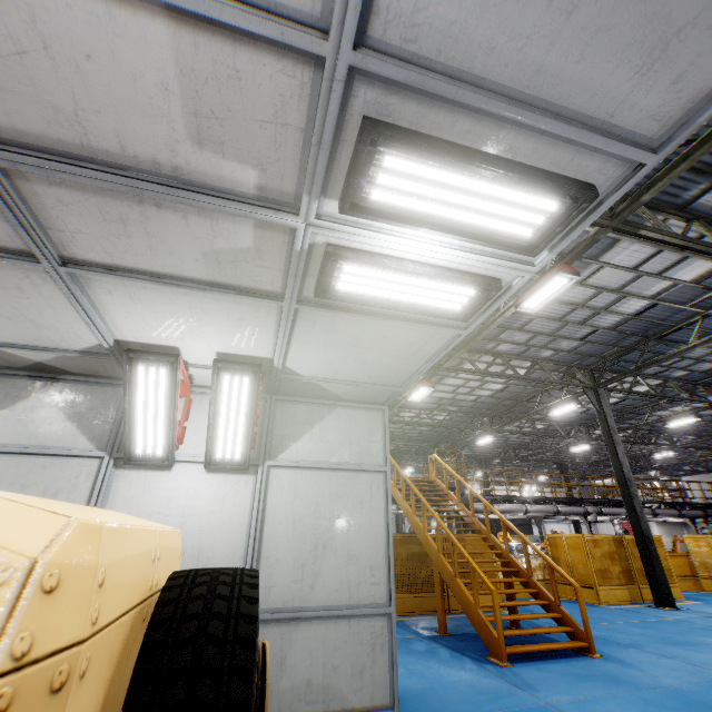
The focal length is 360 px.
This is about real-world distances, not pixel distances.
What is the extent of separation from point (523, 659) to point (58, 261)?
986 cm

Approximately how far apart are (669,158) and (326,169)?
347 inches

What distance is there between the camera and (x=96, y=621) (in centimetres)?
91

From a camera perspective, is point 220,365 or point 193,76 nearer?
point 193,76

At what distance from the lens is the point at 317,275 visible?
3.17 m

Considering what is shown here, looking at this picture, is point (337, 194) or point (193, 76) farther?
point (337, 194)

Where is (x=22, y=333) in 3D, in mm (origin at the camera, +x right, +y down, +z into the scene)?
(-3861, -264, 4125)

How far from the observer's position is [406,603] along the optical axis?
11.1 m

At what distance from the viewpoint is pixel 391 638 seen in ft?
15.7

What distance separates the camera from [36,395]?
16.0 feet

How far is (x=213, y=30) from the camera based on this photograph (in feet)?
5.39

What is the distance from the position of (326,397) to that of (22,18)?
504 centimetres

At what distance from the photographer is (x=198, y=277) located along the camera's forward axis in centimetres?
322

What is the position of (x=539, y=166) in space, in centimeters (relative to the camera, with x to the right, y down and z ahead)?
(115, -119, 224)

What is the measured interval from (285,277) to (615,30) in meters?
2.54

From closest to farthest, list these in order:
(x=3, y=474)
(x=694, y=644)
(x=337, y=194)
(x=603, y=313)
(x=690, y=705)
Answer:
(x=337, y=194), (x=3, y=474), (x=690, y=705), (x=694, y=644), (x=603, y=313)

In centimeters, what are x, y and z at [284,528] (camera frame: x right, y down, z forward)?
(-101, 243, 500)

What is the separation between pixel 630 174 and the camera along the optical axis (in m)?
2.27

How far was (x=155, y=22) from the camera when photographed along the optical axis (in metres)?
1.62

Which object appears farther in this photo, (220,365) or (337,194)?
(220,365)

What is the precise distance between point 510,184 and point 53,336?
500 centimetres

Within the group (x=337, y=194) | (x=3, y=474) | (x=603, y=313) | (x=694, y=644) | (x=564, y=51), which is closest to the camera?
(x=564, y=51)

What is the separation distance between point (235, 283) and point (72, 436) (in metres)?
3.56
